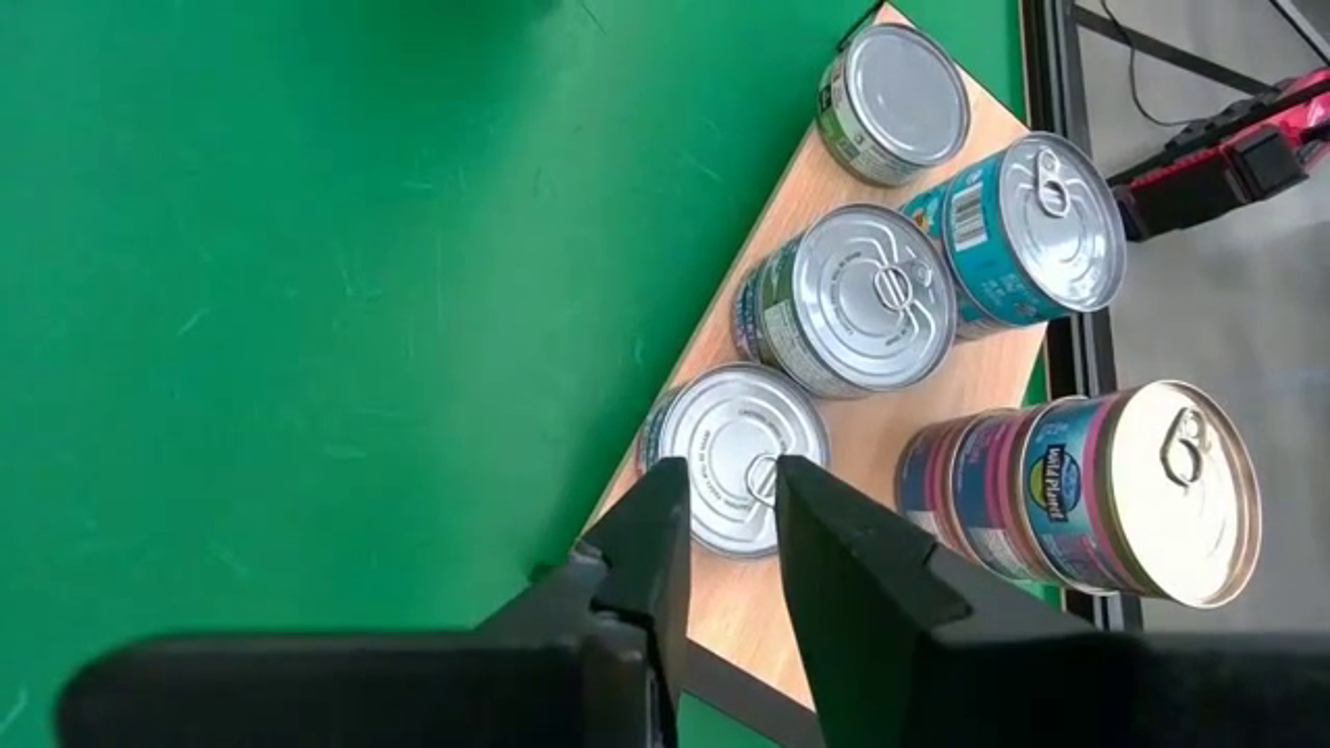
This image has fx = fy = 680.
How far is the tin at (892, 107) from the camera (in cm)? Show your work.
Actual size ≈ 8.8 cm
Opposite edges: (839, 161), (946, 54)
Apparent size = √((946 - 839)² + (161 - 54)²) = 151 px
Depth = focal length × actual size / apparent size = 680 × 8.8 / 151 = 39.6 cm
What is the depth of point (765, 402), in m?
0.304
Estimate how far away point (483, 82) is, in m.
0.361
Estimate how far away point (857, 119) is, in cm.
35.6
